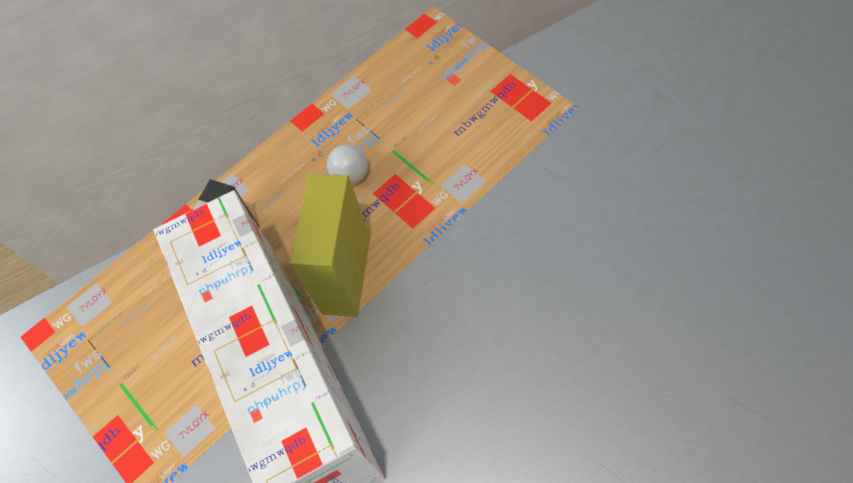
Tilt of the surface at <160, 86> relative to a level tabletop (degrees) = 90
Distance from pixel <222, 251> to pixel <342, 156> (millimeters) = 199
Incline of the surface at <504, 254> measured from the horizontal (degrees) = 0
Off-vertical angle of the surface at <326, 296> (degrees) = 0
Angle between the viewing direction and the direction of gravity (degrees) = 27
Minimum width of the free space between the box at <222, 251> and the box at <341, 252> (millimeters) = 13
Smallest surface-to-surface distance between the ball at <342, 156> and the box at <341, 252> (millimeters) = 51
